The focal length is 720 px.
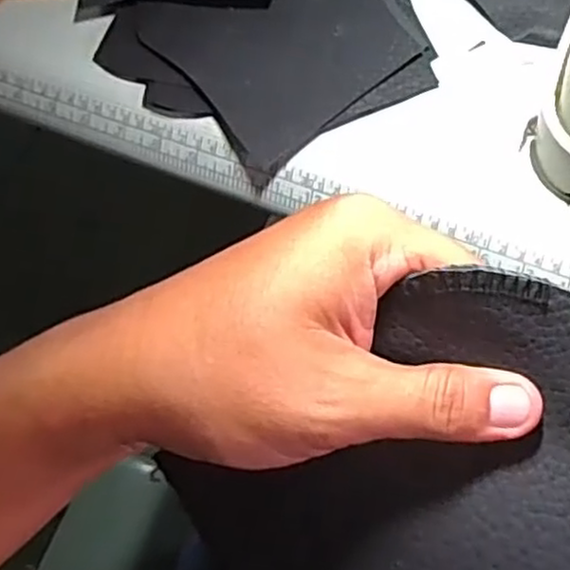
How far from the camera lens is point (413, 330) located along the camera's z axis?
0.774 feet

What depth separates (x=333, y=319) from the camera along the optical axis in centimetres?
22.1

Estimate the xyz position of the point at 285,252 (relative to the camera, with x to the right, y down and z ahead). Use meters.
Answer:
(0.001, -0.010, 0.221)

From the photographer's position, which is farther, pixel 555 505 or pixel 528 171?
pixel 528 171

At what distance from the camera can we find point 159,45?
43.4cm

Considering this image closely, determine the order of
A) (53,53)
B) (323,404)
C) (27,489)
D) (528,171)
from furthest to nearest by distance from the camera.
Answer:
(53,53) → (528,171) → (27,489) → (323,404)

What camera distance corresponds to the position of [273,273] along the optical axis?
0.218 m

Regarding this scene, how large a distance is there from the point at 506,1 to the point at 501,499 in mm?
288

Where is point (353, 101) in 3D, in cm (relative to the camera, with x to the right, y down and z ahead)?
(3.9, -10.5, 39.8)

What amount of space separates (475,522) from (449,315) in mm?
71

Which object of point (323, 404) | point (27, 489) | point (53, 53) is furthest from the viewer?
point (53, 53)

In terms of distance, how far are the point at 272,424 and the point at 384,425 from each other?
0.109 ft

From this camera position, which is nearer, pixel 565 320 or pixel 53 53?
pixel 565 320

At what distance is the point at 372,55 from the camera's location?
39.8 centimetres

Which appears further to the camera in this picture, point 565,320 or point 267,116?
point 267,116

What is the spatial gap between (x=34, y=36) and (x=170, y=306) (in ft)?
1.050

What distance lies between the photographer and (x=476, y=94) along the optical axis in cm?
39.0

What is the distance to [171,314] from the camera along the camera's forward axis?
0.740ft

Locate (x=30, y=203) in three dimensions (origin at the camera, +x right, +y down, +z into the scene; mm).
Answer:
(-355, -124, 1112)

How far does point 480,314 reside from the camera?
22.6cm

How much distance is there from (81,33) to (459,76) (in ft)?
0.775

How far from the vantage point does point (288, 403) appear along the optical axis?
0.707 feet
